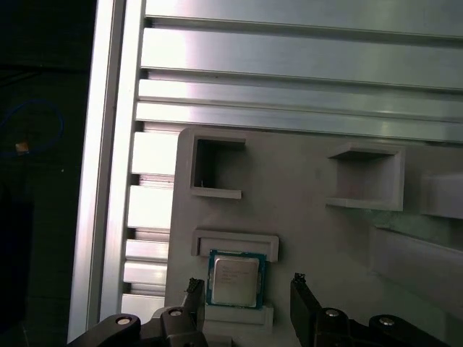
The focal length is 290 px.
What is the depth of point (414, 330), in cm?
9.6
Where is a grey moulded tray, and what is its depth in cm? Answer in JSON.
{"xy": [370, 169], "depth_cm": 19.3}
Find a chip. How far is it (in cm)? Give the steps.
Position in the image: (235, 281)
Endpoints: (208, 277), (263, 281)
Size in the image = √((263 - 208)² + (281 - 277)²) = 55 px
Physical size ≈ 3.6 cm
Distance = focal length × physical size / size in the image = 290 × 3.6 / 55 = 19.0 cm
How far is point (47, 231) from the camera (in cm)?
105.1
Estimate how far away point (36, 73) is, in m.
1.063
